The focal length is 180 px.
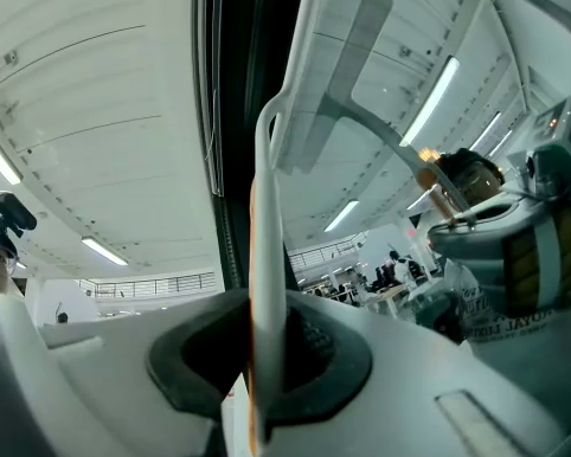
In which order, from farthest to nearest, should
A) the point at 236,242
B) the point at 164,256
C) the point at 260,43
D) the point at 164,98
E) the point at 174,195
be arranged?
the point at 164,256
the point at 174,195
the point at 164,98
the point at 236,242
the point at 260,43

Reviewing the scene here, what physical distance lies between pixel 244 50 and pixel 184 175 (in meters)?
1.789

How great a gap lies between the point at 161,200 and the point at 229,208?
1.928 metres

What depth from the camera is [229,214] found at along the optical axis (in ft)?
1.934

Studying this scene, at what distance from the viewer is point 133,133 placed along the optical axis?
1074mm

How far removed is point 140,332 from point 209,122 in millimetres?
472

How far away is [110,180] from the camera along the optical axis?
136.5cm

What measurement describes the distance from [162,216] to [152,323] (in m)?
2.738

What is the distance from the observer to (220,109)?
333mm

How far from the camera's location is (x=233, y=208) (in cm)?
60.0

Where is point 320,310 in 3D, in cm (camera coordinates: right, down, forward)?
(1.8, 4.1, 8.8)

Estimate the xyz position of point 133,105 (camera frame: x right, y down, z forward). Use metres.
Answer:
(-1.161, -0.915, 0.883)

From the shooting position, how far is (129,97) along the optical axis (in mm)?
816

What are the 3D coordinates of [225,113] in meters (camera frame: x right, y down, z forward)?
(-0.136, -0.267, 0.346)

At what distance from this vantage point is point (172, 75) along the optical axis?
80.0 centimetres

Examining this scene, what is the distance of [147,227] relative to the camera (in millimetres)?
2317

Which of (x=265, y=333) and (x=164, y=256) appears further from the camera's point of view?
(x=164, y=256)

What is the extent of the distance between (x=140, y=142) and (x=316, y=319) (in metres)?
1.885

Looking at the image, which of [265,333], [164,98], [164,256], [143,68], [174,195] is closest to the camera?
[265,333]

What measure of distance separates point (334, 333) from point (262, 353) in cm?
3.6

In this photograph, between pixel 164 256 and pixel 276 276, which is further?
pixel 164 256

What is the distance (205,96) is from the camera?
318mm
